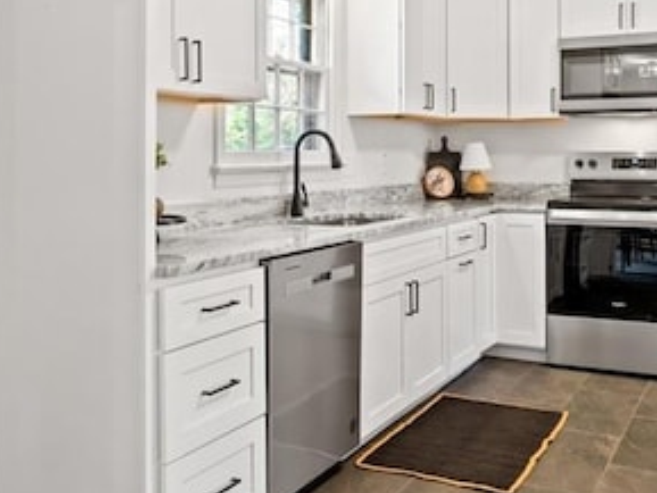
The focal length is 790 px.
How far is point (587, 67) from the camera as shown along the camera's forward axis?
4371 mm

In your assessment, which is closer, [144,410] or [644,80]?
[144,410]

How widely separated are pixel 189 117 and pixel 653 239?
7.83ft

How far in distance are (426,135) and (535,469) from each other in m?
2.57

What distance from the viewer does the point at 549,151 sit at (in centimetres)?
485

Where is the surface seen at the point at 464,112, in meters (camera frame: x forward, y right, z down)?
(4.51, 0.80, -0.78)

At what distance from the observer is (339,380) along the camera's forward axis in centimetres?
284

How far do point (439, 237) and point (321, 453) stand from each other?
4.21 ft

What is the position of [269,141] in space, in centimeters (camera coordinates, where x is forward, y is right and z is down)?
(366, -27, -49)

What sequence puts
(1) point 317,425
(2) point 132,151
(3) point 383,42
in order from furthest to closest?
(3) point 383,42, (1) point 317,425, (2) point 132,151

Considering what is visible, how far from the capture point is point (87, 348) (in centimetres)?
212

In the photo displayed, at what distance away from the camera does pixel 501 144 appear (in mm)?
5010

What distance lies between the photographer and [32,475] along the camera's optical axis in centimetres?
226

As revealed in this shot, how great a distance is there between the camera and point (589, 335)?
4145 millimetres

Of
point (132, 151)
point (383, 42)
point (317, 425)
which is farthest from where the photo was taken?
point (383, 42)

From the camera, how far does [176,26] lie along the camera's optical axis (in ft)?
8.33

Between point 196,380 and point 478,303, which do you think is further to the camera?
point 478,303

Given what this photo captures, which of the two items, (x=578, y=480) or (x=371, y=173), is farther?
(x=371, y=173)

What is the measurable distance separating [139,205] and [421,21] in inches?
107

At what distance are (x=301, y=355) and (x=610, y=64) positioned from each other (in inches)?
109

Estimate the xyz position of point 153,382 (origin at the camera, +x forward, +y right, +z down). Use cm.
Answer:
(204, -43, 34)

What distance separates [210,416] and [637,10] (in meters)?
3.38

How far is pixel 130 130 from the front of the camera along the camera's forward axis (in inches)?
78.1
